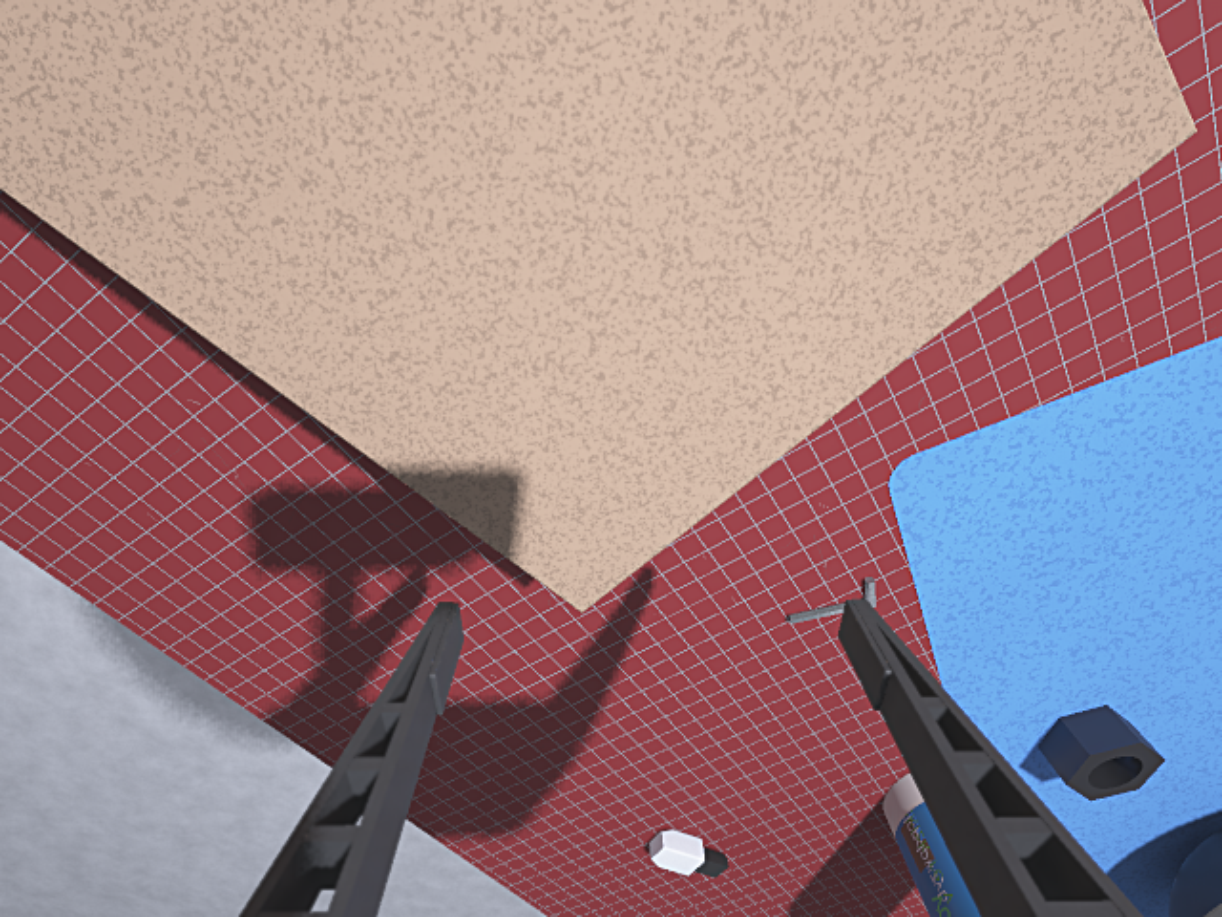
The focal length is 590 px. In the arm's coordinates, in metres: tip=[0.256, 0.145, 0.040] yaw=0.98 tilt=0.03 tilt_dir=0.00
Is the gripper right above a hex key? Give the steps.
Hex key: pixel (835, 606)
Where the gripper would land: (641, 539)
Offset right in the picture: about 0.089 m
Offset up in the picture: about -0.081 m
Picture right, in the arm's axes = (cos(yaw), sin(yaw)) = (cos(0.98), sin(0.98)) = (0.557, 0.830)
Picture up, in the arm's axes = (-sin(yaw), cos(yaw)) = (-0.830, 0.557)
Move = offset right * picture right + offset up * picture up = 0.089 * (0.557, 0.830) + (-0.081) * (-0.830, 0.557) = (0.117, 0.029) m
Target = tip + move = (0.256, 0.145) + (0.117, 0.029) = (0.373, 0.174) m
Length of the move = sqrt(0.117^2 + 0.029^2) = 0.121 m
Lined up (within 0.02 m)? 0.121 >= 0.02, so no
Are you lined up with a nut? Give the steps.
Nut: pixel (1096, 744)
Where the gripper would land: (641, 539)
Offset right in the picture: about 0.220 m
Offset up in the picture: about -0.154 m
Picture right, in the arm's axes = (cos(yaw), sin(yaw)) = (cos(0.98), sin(0.98)) = (0.557, 0.830)
Picture up, in the arm's axes = (-sin(yaw), cos(yaw)) = (-0.830, 0.557)
Move = offset right * picture right + offset up * picture up = 0.220 * (0.557, 0.830) + (-0.154) * (-0.830, 0.557) = (0.250, 0.097) m
Target = tip + move = (0.256, 0.145) + (0.250, 0.097) = (0.506, 0.242) m
Length of the move = sqrt(0.250^2 + 0.097^2) = 0.268 m
Lined up (within 0.02 m)? 0.268 >= 0.02, so no
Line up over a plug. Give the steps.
Plug: pixel (686, 854)
Where the gripper would land: (641, 539)
Offset right in the picture: about 0.036 m
Offset up in the picture: about -0.246 m
Picture right, in the arm's axes = (cos(yaw), sin(yaw)) = (cos(0.98), sin(0.98)) = (0.557, 0.830)
Picture up, in the arm's axes = (-sin(yaw), cos(yaw)) = (-0.830, 0.557)
Move = offset right * picture right + offset up * picture up = 0.036 * (0.557, 0.830) + (-0.246) * (-0.830, 0.557) = (0.224, -0.107) m
Target = tip + move = (0.256, 0.145) + (0.224, -0.107) = (0.480, 0.038) m
Length of the move = sqrt(0.224^2 + (-0.107)^2) = 0.248 m
Already lined up (within 0.02 m)? 0.248 >= 0.02, so no
